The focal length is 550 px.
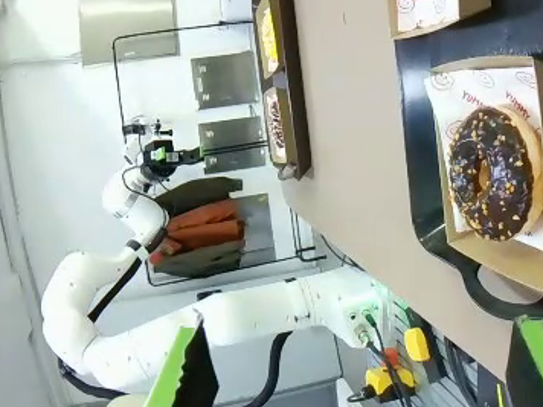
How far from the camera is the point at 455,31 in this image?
0.415 meters

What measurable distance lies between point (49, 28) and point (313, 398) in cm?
393.6

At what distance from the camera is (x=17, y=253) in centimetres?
425.1

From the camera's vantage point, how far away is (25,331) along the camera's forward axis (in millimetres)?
4081

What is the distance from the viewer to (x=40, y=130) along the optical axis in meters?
4.339

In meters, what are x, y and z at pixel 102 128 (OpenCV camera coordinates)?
(-1.397, -0.599, 4.406)

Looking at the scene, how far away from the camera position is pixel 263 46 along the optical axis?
107.4cm

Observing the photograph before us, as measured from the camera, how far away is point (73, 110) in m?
4.353

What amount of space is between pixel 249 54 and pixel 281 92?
3641mm

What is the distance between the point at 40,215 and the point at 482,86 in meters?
4.590

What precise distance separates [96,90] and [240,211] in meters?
1.553

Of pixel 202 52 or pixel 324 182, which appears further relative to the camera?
pixel 202 52

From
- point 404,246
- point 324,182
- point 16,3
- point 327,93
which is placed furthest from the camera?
point 16,3

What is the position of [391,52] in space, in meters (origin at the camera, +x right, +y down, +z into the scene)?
(0.126, -0.162, 0.569)

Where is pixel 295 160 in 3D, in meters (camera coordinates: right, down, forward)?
(0.043, -0.078, 1.017)

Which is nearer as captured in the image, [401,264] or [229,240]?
[401,264]

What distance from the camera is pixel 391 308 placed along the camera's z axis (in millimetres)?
1085

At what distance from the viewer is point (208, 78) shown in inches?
175.82

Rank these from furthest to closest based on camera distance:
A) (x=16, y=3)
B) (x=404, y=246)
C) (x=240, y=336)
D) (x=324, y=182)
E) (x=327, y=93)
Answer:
(x=16, y=3), (x=240, y=336), (x=324, y=182), (x=327, y=93), (x=404, y=246)

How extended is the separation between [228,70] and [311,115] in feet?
12.127

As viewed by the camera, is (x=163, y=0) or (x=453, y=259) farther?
(x=163, y=0)

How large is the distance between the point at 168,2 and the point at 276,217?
2014mm

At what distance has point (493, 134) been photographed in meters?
0.341
